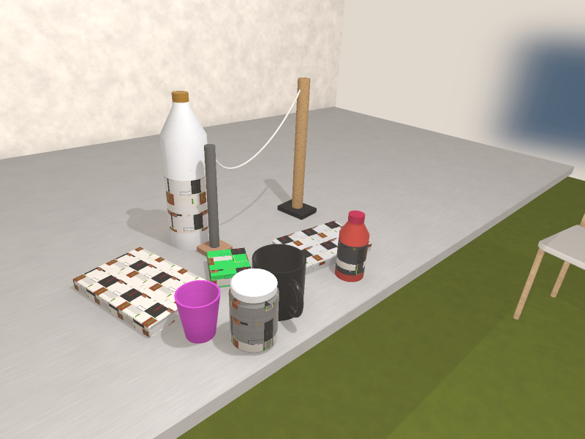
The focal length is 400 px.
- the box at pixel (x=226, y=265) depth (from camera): 0.747 metres
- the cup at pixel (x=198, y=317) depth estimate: 0.576 metres
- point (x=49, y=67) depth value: 1.261 metres
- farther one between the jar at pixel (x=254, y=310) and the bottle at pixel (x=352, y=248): the bottle
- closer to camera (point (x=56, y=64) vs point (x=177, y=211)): point (x=177, y=211)
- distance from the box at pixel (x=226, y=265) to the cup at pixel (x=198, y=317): 0.181 metres
